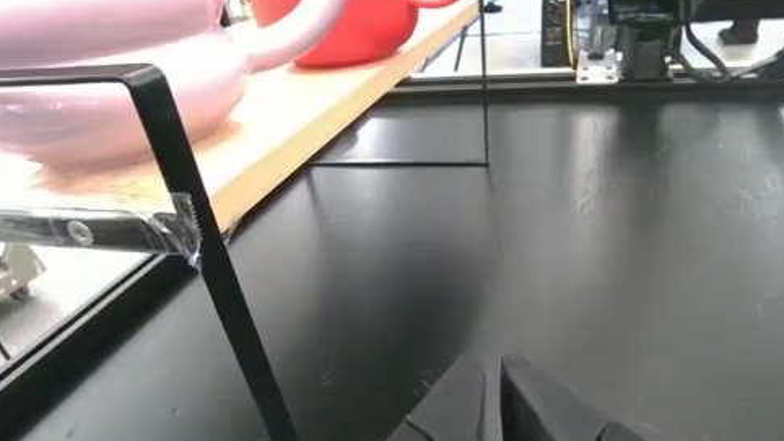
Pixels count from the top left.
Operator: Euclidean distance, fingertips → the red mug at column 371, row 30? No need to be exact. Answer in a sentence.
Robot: The red mug at column 371, row 30 lies roughly 0.21 m from the fingertips.
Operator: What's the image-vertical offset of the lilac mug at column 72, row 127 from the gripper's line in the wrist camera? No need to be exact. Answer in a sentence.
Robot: In the tool frame, the lilac mug at column 72, row 127's up/down displacement from the approach line is 0.05 m up.
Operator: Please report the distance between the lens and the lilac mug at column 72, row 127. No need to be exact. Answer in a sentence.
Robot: Along the camera's viewing axis, the lilac mug at column 72, row 127 is 0.14 m out.
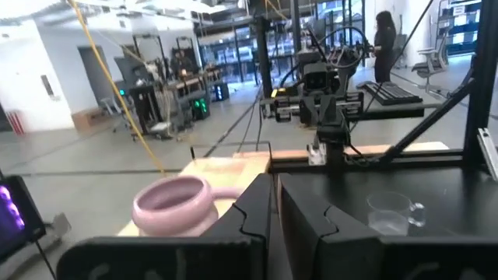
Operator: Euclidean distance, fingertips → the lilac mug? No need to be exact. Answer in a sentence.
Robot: The lilac mug lies roughly 0.16 m from the fingertips.
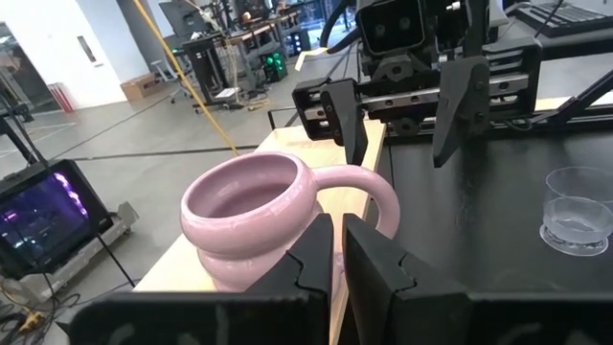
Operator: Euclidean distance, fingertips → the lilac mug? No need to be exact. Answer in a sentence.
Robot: The lilac mug lies roughly 0.12 m from the fingertips.
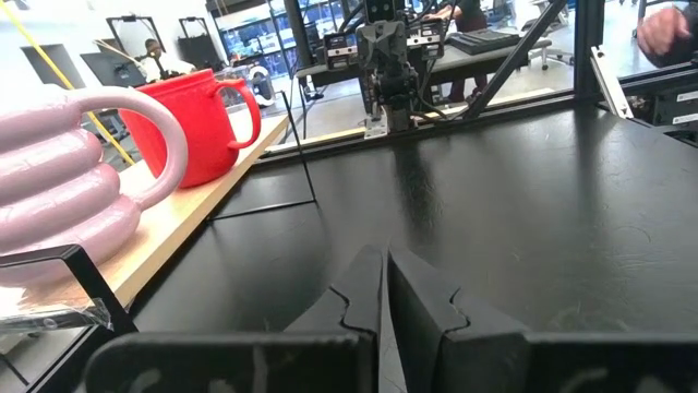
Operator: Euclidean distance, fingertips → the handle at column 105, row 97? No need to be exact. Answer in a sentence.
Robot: The handle at column 105, row 97 lies roughly 0.22 m from the fingertips.
